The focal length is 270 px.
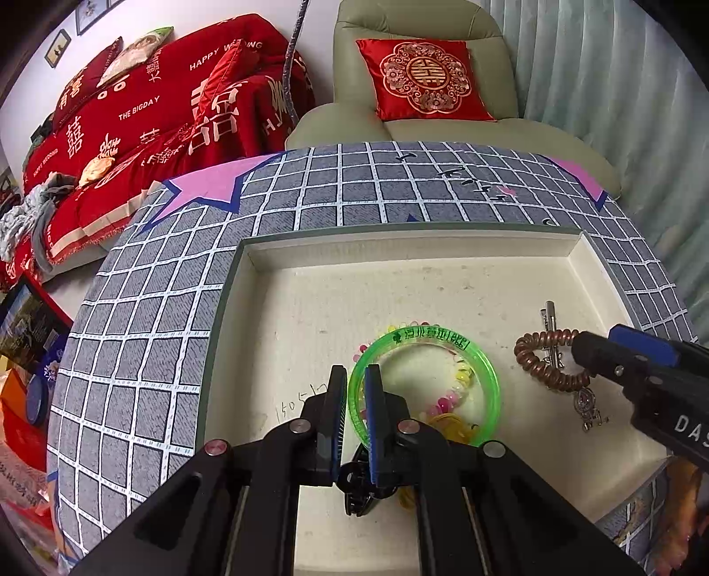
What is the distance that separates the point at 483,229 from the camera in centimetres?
18.2

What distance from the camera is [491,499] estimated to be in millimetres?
49

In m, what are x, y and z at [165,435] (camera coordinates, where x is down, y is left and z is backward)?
(0.087, 0.127, -0.131)

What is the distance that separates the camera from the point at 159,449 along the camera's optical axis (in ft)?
0.411

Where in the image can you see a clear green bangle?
(443, 350)

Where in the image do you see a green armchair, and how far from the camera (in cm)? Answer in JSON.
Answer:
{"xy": [443, 129], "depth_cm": 64.9}

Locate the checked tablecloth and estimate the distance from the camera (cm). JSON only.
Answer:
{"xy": [146, 328], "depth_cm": 18.0}

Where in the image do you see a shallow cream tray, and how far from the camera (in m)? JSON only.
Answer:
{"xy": [399, 248], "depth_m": 0.194}

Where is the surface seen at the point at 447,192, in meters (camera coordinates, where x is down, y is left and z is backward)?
(-0.117, -0.095, -0.260)

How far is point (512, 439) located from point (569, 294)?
0.442 ft

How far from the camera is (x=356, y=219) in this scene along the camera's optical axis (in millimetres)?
238

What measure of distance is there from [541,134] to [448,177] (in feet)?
2.442

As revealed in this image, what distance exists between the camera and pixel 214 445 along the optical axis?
6.5cm

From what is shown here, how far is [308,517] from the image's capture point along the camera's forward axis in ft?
0.353

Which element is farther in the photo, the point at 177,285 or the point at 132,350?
the point at 177,285

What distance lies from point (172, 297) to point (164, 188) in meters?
0.260

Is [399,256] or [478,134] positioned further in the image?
[478,134]

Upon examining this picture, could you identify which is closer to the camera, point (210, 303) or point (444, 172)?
point (210, 303)

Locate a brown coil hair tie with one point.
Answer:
(545, 359)

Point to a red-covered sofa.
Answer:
[146,115]

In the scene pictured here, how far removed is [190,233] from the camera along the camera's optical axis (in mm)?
246

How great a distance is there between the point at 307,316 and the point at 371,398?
94 mm

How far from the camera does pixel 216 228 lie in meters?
0.246
